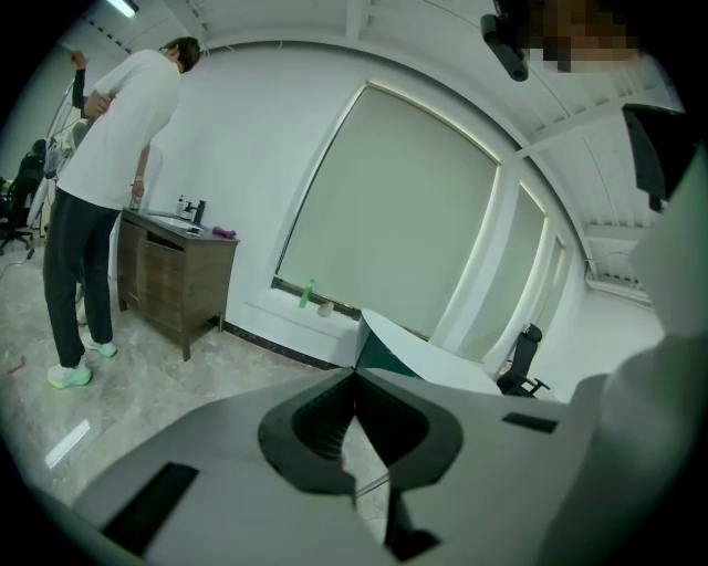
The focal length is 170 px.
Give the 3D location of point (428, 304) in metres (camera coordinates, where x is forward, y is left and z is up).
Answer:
(1.485, -0.721, -0.183)

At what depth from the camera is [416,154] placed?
1.185 meters

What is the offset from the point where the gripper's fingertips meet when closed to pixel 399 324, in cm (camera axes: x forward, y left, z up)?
(139.8, -44.0, -31.5)

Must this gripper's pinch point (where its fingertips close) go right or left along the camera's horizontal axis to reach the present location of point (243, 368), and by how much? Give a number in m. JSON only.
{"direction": "left", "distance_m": 0.754}

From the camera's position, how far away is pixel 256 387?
877 mm

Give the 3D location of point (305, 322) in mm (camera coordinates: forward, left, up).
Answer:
(1237, 352, -284)

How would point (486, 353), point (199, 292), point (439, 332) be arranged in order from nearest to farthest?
point (199, 292)
point (439, 332)
point (486, 353)

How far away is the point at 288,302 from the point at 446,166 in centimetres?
184.4

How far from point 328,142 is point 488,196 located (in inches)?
63.12

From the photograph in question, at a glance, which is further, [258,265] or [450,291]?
[450,291]

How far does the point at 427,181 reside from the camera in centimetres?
124.5

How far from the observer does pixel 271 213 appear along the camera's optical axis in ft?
3.453

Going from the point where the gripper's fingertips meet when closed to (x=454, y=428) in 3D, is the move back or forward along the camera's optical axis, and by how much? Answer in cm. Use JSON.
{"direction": "back", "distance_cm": 5.9}

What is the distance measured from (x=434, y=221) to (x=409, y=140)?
2.505 feet

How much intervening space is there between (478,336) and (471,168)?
5.864 feet

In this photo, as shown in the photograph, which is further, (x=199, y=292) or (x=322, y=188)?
(x=322, y=188)

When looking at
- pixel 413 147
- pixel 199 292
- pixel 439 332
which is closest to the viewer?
pixel 199 292

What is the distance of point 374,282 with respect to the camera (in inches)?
55.29

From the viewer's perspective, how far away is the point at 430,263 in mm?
1402

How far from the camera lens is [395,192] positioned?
1.254 metres

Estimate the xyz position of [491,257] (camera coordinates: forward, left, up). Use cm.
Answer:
(127.1, -129.0, 26.1)

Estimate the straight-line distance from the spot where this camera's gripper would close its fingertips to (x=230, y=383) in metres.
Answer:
1.167

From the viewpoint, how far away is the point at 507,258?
4.623 ft

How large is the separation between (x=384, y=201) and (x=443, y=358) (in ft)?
4.405

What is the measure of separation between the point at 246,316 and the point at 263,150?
1.281m

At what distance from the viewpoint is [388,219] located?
4.263ft
